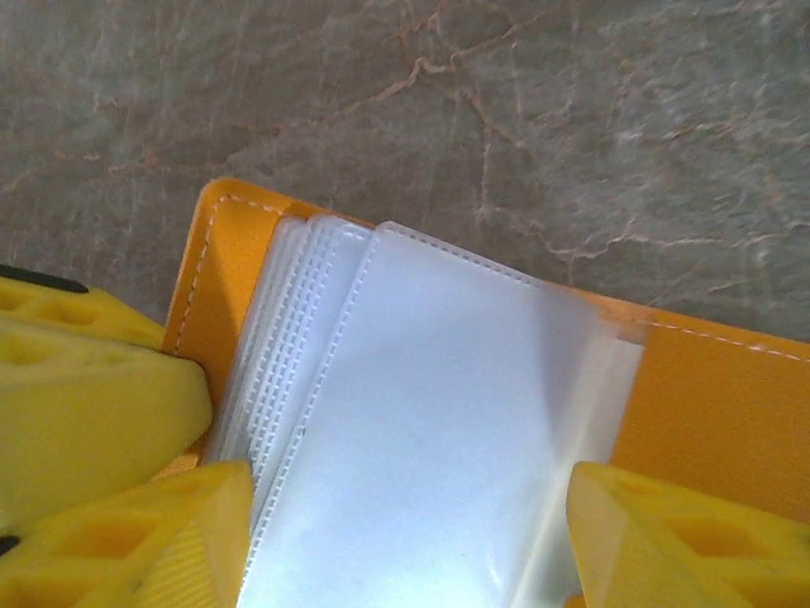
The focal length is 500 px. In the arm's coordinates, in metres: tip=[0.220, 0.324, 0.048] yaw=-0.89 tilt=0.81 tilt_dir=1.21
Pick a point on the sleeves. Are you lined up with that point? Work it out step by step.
Sleeves: pixel (430, 418)
Going straight down, the gripper lands at: (418, 484)
Error right in the picture ≈ 0.002 m
Error up in the picture ≈ 0.012 m
Picture right, in the arm's axes = (cos(yaw), sin(yaw)) = (cos(-0.89), sin(-0.89)) = (0.629, -0.777)
Picture up, in the arm's axes = (-sin(yaw), cos(yaw)) = (0.777, 0.629)
Move = error right × picture right + error up × picture up = 0.002 × (0.629, -0.777) + 0.012 × (0.777, 0.629) = (0.011, 0.006) m
Target = tip + move = (0.220, 0.324) + (0.011, 0.006) = (0.231, 0.330) m
Length of the move = √(0.011² + 0.006²) = 0.013 m
Lined up (within 0.02 m)? 0.013 < 0.02, so yes
